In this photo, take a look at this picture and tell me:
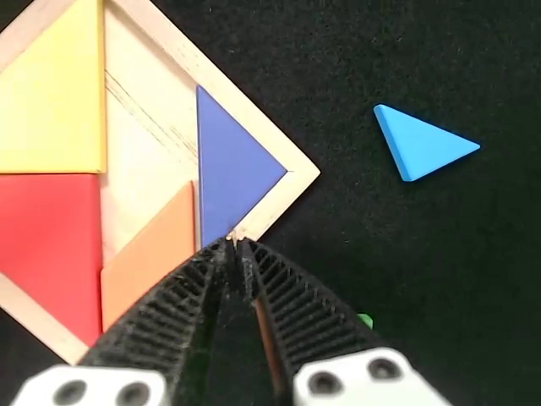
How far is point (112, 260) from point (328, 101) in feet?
0.343

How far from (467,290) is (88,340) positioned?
15.6 cm

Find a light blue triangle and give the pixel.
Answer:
(423, 144)

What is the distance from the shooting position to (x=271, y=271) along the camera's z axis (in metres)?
0.113

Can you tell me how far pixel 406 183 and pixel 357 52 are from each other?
0.057 metres

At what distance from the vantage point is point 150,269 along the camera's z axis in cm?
14.3

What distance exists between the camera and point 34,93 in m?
0.137

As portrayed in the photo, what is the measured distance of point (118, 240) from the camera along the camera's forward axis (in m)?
0.148

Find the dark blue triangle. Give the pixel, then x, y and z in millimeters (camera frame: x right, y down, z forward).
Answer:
[232,166], at (-19, -14, 147)

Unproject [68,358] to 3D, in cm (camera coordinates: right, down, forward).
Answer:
(-8.0, 5.8, 14.4)

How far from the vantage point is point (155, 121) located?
5.80 inches

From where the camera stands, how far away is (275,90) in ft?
0.501

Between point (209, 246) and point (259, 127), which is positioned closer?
point (209, 246)

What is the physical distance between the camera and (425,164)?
155mm

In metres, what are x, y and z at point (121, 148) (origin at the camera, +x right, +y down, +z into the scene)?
(-0.061, -0.021, 0.146)

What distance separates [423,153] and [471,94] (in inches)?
1.42

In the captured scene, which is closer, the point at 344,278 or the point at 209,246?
the point at 209,246

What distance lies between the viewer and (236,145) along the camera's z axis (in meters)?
0.147
